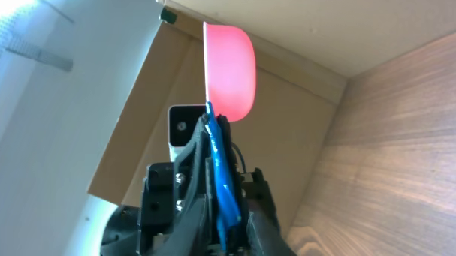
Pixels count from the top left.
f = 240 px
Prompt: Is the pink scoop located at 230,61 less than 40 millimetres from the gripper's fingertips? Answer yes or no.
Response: no

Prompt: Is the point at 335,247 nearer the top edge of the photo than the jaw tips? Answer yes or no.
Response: no

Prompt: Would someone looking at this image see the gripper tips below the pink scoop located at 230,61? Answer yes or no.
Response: yes

